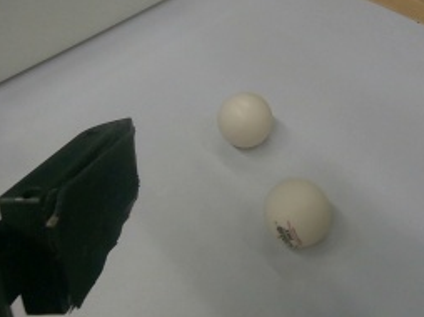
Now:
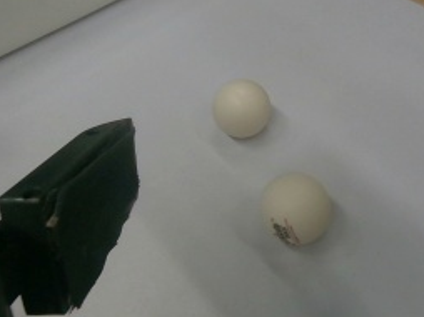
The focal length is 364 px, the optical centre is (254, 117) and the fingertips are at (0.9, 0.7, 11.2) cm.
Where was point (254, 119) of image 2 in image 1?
[257, 129]
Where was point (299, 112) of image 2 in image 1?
[300, 123]
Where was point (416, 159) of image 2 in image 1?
[413, 165]
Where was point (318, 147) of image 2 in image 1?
[318, 156]
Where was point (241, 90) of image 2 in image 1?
[244, 103]
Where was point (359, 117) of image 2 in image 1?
[358, 127]
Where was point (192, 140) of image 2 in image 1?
[197, 151]
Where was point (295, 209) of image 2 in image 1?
[298, 212]
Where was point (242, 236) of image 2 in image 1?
[246, 239]
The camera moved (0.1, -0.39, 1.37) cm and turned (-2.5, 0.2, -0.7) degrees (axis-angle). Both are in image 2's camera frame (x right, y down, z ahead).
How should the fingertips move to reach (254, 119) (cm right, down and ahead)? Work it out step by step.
Same point in image 1: (257, 129)
Lens distortion: small
With the camera's turn undone = (257, 129) rotated by (2.5, -0.2, 0.7) degrees = (256, 113)
Parallax in y = 113 − 119 = -6 px, too small to triangulate
Estimated depth ≈ 23.5 cm
Right of the camera = (x − centre x) × depth / focal length = (254 − 254) × 23.5 / 364 = 0.0 cm
Down from the camera = (y − centre y) × depth / focal length = (119 − 117) × 23.5 / 364 = 0.1 cm
Offset = (right, down, depth) − fingertips = (0.0, 0.1, 23.5) − (0.9, 0.7, 11.2) = (-0.9, -0.6, 12.3) cm
Between the fingers? no
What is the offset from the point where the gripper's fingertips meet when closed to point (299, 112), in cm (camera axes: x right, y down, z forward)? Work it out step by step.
Same point in image 1: (300, 123)
Lens distortion: small
With the camera's turn undone = (300, 123) rotated by (2.5, -0.2, 0.7) degrees = (299, 108)
Parallax in y = 108 − 112 = -4 px, too small to triangulate
Estimated depth ≈ 27.2 cm
Right of the camera = (x − centre x) × depth / focal length = (299 − 254) × 27.2 / 364 = 3.4 cm
Down from the camera = (y − centre y) × depth / focal length = (112 − 117) × 27.2 / 364 = -0.4 cm
Offset = (right, down, depth) − fingertips = (3.4, -0.4, 27.2) − (0.9, 0.7, 11.2) = (2.5, -1.1, 16.0) cm
Between the fingers? no
